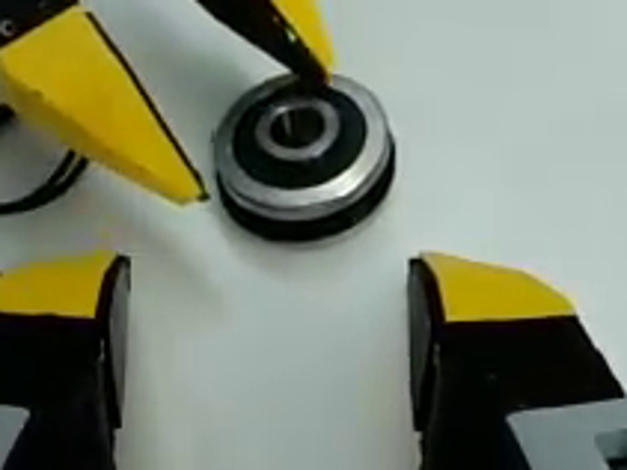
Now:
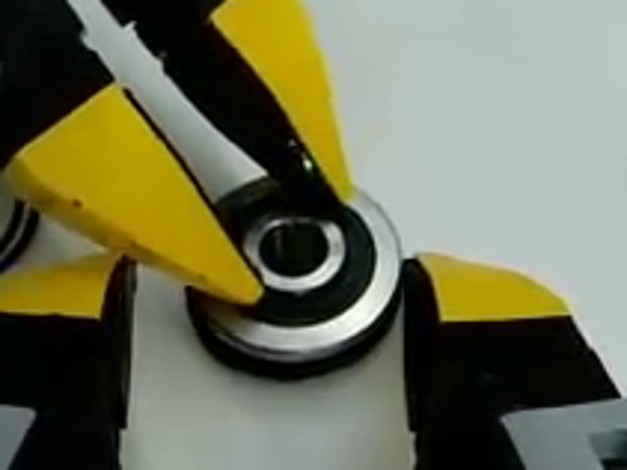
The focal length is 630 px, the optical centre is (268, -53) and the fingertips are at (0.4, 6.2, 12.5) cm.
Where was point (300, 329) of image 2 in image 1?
[305, 189]
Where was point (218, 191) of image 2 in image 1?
[237, 90]
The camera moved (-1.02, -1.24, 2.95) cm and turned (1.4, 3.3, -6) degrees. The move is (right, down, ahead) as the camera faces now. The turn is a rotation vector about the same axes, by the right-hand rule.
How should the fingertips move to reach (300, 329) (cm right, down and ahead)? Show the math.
In image 1: (305, 189)
Lens distortion: too large to triangulate
Estimated depth ≈ 9.7 cm
Right of the camera ≈ 0.6 cm
Down from the camera ≈ 6.8 cm
From the fingertips = (right, down, depth) - fingertips = (0.6, 6.8, 9.7) - (0.4, 6.2, 12.5) = (0.2, 0.6, -2.8) cm
Would closing now pinch that exact spot? maybe
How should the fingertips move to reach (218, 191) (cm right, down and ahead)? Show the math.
In image 1: (237, 90)
Lens distortion: too large to triangulate
Estimated depth ≈ 14.3 cm
Right of the camera ≈ -1.2 cm
Down from the camera ≈ 5.9 cm
From the fingertips = (right, down, depth) - fingertips = (-1.2, 5.9, 14.3) - (0.4, 6.2, 12.5) = (-1.6, -0.3, 1.8) cm
Would closing now pinch that exact spot? no
